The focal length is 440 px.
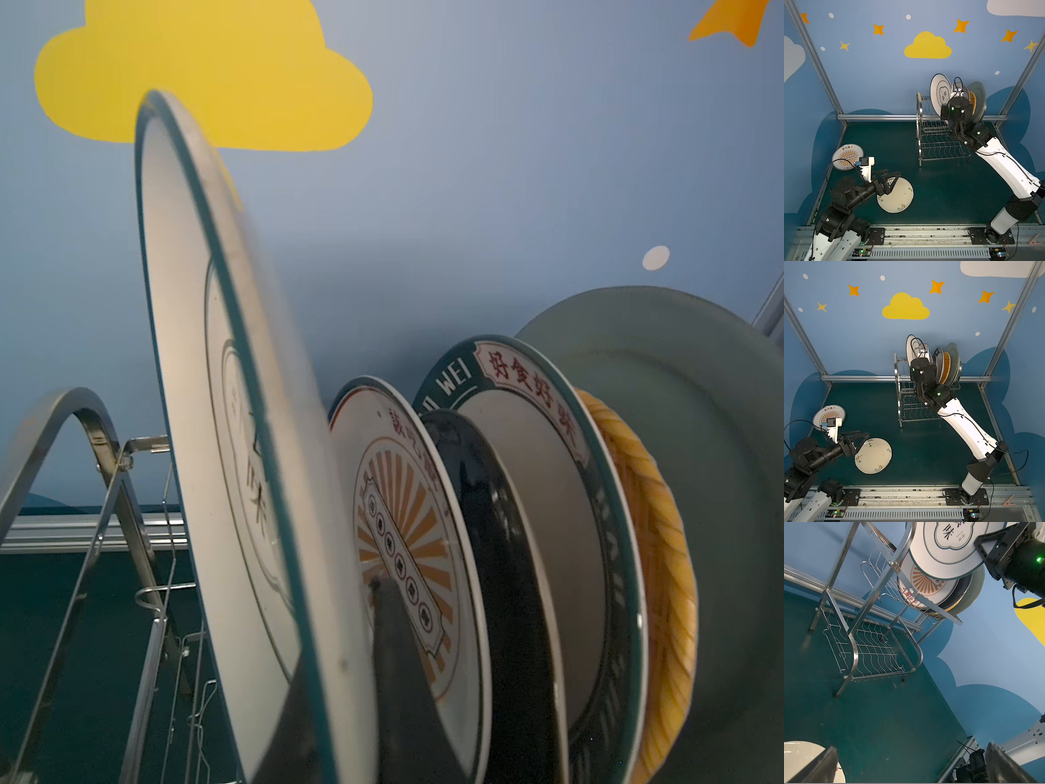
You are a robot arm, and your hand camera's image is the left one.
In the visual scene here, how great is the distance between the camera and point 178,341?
0.590 feet

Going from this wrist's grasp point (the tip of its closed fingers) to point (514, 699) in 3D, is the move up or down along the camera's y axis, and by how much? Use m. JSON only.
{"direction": "down", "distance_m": 0.040}

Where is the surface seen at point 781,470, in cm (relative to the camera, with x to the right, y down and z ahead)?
(13.0, 2.4, 16.9)

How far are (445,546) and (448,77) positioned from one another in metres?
0.333

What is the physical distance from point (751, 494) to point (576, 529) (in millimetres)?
62

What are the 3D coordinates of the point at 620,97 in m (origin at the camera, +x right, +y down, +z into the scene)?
(0.187, -0.230, 0.376)

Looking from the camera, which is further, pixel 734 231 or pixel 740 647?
pixel 734 231

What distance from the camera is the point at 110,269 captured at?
0.377 meters

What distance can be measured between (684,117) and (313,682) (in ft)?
1.620

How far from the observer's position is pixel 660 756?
16.1 centimetres

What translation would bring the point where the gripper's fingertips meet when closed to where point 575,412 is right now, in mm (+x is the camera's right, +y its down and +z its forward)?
(77, -38, 72)

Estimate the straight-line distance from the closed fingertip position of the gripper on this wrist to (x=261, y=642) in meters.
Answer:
0.096

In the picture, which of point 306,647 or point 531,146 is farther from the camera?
point 531,146

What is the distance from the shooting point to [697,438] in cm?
19.8

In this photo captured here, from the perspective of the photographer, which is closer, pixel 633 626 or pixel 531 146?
pixel 633 626

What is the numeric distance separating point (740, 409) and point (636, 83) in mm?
316

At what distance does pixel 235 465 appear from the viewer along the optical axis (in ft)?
0.588

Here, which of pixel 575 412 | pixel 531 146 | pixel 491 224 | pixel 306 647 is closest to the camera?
pixel 306 647

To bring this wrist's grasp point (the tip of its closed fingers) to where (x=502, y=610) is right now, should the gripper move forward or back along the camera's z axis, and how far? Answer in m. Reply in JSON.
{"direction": "forward", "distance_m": 0.050}

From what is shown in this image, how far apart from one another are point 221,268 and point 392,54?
345 millimetres

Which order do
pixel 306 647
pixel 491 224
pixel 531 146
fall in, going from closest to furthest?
pixel 306 647 < pixel 531 146 < pixel 491 224

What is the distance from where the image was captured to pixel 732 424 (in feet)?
0.609

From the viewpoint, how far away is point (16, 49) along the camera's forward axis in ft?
0.899

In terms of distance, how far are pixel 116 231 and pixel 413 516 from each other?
1.154 feet

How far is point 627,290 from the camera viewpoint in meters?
0.221

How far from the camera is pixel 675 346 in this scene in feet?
0.674

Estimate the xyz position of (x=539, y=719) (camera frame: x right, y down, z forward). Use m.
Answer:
(0.039, 0.084, 0.134)
